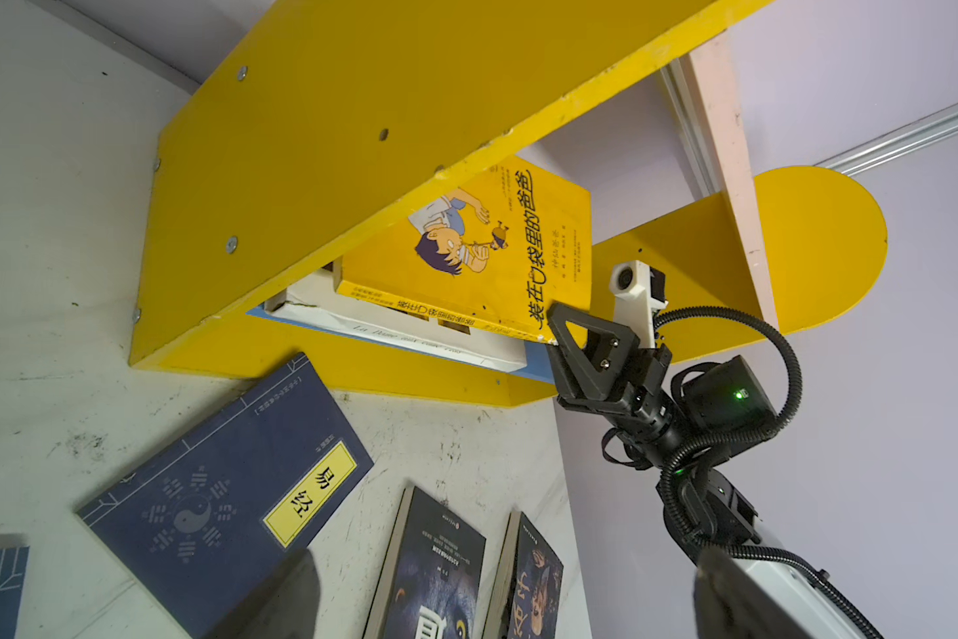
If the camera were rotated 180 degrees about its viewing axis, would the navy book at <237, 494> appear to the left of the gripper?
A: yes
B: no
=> B
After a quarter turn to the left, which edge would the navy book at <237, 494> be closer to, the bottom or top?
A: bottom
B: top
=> A
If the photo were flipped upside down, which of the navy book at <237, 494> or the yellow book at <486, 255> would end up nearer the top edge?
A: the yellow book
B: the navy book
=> B
